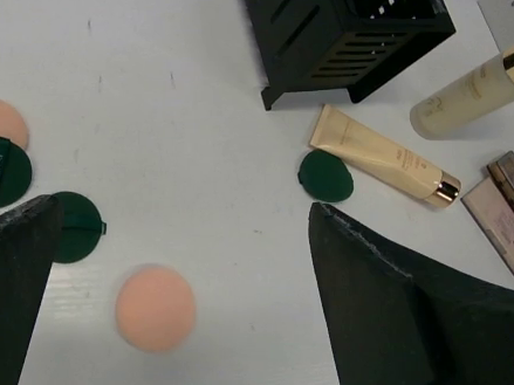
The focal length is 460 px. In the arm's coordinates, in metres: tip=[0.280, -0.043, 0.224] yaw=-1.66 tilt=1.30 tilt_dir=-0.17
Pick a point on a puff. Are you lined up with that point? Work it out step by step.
Puff: at (157, 308)
Spot straight below the gripper: (107, 290)
Gap right in the image: about 0.038 m
Gap up in the image: about -0.012 m
Image right, in the arm's axes = (cos(yaw), sin(yaw)) = (cos(-1.66), sin(-1.66)) = (-0.089, -0.996)
Image up, in the arm's axes = (-sin(yaw), cos(yaw)) = (0.996, -0.089)
Move = gap right * image right + gap up * image up = 0.038 * (-0.089, -0.996) + (-0.012) * (0.996, -0.089) = (-0.015, -0.037) m
New position = tip + move = (0.280, -0.043) + (-0.015, -0.037) = (0.265, -0.080) m
Distance to move = sqrt((-0.015)^2 + (-0.037)^2) = 0.040 m
Lined up (within 0.02 m)? 0.040 >= 0.02, so no
